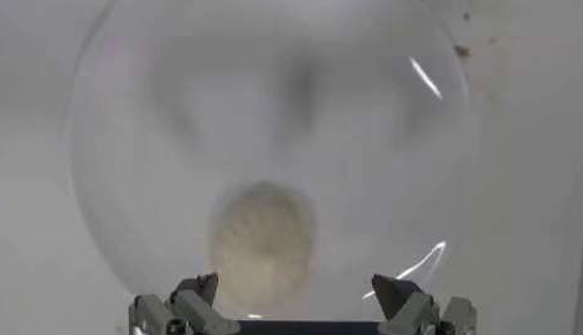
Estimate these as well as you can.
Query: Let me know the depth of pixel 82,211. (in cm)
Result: Its depth is about 29.7 cm.
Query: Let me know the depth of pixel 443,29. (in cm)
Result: Its depth is about 35.9 cm.
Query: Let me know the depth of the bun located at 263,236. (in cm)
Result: Its depth is about 33.0 cm.
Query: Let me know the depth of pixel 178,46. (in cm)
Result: Its depth is about 31.2 cm.
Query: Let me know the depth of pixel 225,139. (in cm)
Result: Its depth is about 32.5 cm.
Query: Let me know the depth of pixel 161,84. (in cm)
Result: Its depth is about 31.2 cm.
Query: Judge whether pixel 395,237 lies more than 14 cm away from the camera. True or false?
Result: true
